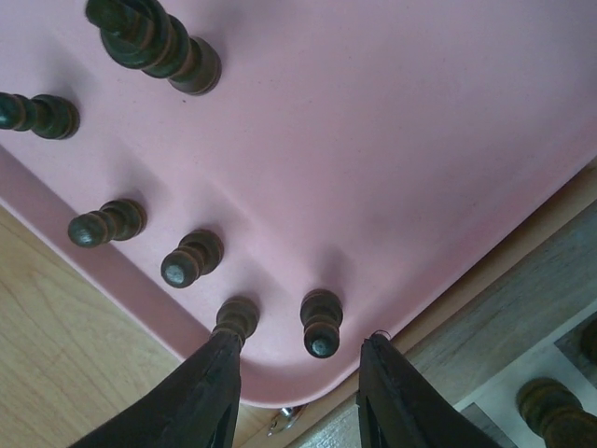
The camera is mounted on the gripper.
What's the distance from my viewpoint to the surface at [260, 199] (centimeters)?
roughly 13.1 cm

how far the pink tray at [391, 140] from the board at [550, 309]
(in centimeters)
roughly 7.2 cm

Find the distance between the pink tray at [391, 140] and the camera. (in centimeters)
roughly 12.4 cm

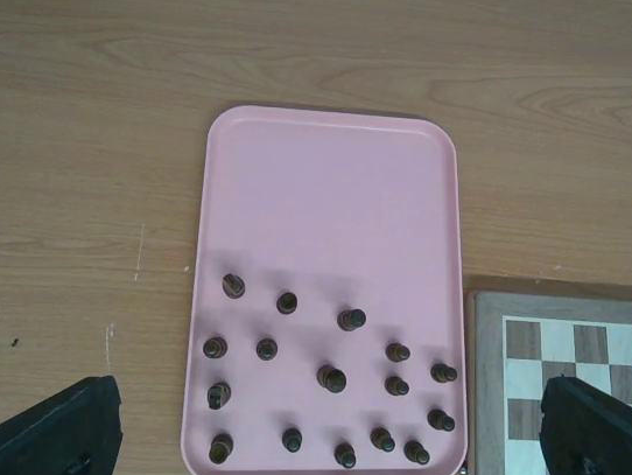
What's the distance from my viewpoint to the pink tray at [321, 180] (centimeters)?
roughly 40.3 cm

how far the surface at [111, 27] from the pink tray at [321, 180]
(in centimeters)
roughly 23.9 cm

Find the distance between the surface at [610, 449] and the camera. (in centimeters)
roughly 7.0 cm

